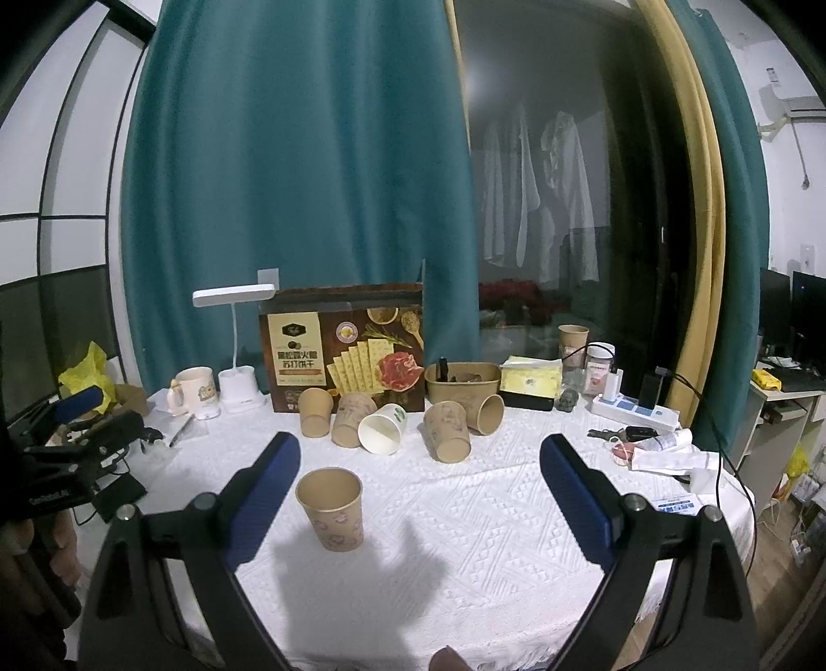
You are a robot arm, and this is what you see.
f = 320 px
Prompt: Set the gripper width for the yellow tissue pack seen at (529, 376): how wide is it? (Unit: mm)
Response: 74mm

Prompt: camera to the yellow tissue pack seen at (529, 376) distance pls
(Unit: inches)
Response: 23.5in

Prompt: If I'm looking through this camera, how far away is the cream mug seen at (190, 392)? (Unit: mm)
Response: 575mm

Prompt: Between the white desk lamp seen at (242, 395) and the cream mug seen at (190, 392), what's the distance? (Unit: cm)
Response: 12.8cm

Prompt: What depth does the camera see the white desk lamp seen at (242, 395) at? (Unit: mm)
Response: 643mm

